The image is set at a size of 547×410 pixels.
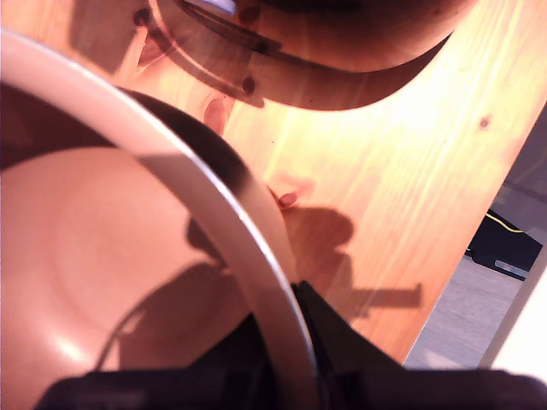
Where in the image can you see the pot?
(102, 255)

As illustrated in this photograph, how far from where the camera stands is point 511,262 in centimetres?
97.4

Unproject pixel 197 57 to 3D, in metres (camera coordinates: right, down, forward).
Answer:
(-0.066, -0.122, 0.323)

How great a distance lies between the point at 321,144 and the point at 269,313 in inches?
10.01

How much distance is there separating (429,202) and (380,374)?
28.8 cm

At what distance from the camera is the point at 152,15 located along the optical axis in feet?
1.046

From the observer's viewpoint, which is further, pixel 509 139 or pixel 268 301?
pixel 509 139

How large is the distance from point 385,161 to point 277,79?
11.2cm

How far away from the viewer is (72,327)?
0.547 feet

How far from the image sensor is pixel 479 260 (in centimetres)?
98.2

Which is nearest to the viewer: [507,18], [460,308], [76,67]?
[76,67]

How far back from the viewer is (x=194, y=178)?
78 millimetres

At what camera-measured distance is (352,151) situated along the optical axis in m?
0.323

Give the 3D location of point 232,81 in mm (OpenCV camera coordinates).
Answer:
(-37, -102, 325)

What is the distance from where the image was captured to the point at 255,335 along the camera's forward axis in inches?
3.69

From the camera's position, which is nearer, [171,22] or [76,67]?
[76,67]

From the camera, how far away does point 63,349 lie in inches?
6.46

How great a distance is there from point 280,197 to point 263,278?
0.256 m
